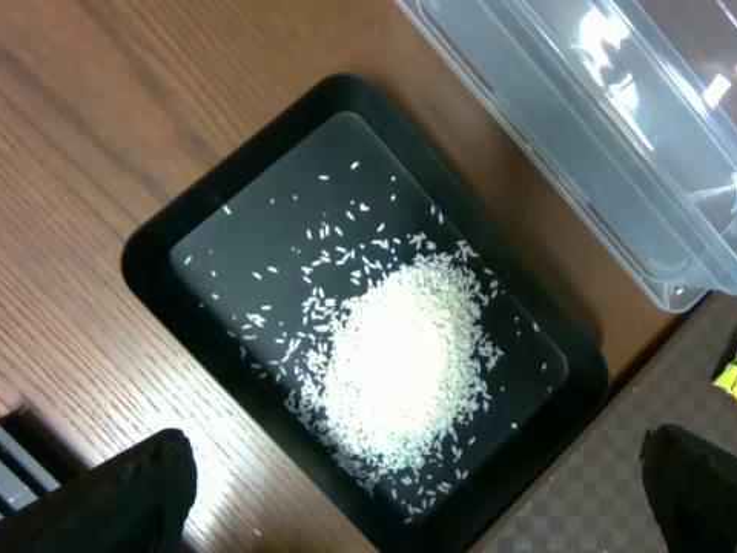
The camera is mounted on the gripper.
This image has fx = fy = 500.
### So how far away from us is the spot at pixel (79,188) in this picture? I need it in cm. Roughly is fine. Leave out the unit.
33

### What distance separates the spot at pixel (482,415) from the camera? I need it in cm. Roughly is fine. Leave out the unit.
34

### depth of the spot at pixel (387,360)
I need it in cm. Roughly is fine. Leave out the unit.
34

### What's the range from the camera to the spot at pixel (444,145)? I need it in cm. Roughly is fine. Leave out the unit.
35

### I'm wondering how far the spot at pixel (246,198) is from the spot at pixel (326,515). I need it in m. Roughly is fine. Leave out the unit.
0.22

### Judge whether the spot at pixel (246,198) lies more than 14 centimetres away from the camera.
Yes

